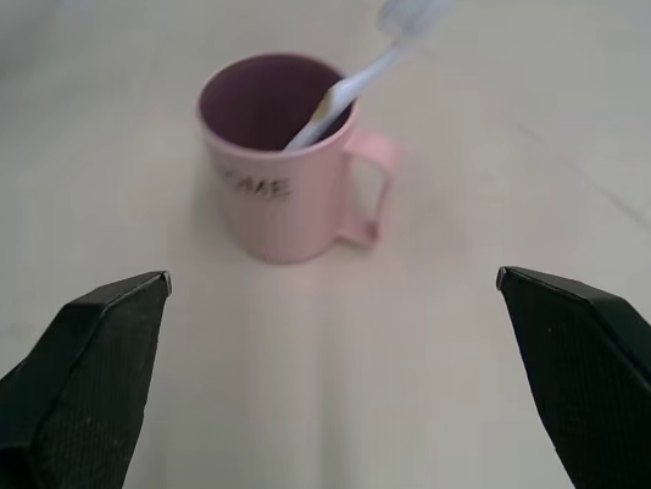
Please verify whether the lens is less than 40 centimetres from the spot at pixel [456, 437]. yes
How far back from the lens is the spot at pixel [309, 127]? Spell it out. twenty-three centimetres
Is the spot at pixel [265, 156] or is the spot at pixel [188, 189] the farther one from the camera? the spot at pixel [188, 189]
